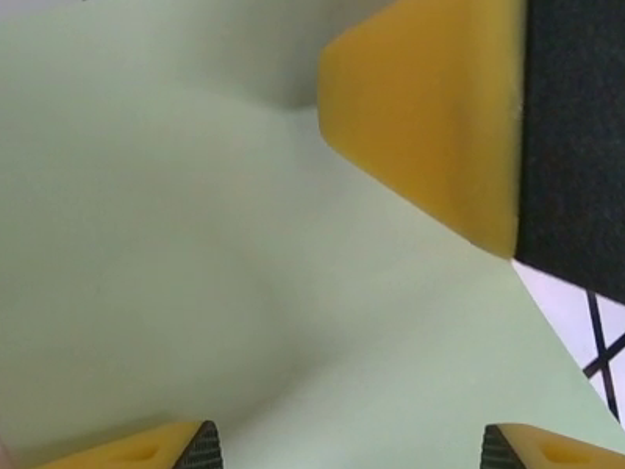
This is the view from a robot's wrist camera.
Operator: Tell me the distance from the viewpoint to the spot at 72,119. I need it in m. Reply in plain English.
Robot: The spot at 72,119 sits about 0.087 m away.
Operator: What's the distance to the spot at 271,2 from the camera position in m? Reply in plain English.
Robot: Close to 0.103 m.
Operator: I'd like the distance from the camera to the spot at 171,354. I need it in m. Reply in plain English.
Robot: About 0.096 m.
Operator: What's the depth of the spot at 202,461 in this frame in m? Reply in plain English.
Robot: The camera is 0.086 m from the spot at 202,461.
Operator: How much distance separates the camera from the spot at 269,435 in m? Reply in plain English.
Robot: It's roughly 0.106 m from the lens.
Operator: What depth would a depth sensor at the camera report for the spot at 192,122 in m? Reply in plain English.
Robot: 0.096 m from the camera.
